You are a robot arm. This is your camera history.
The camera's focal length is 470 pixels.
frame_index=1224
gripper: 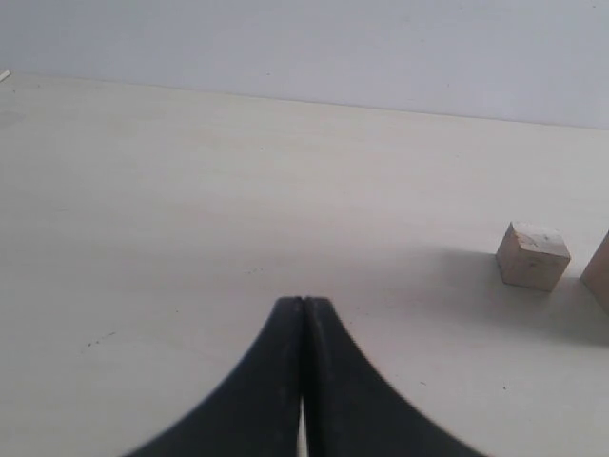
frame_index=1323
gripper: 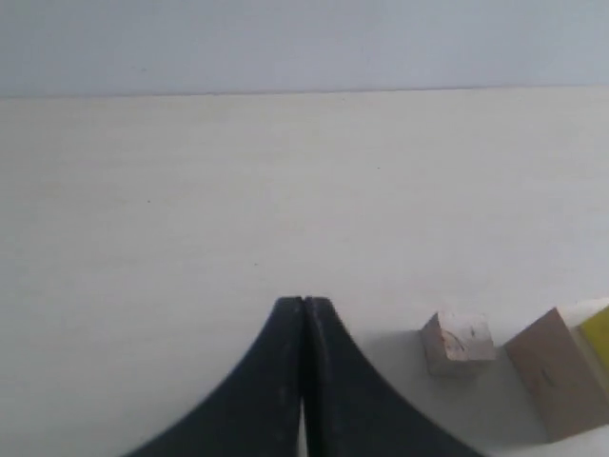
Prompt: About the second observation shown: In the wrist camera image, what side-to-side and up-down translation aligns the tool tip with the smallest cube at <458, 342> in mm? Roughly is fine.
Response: Right: 117 millimeters, then down: 150 millimeters.

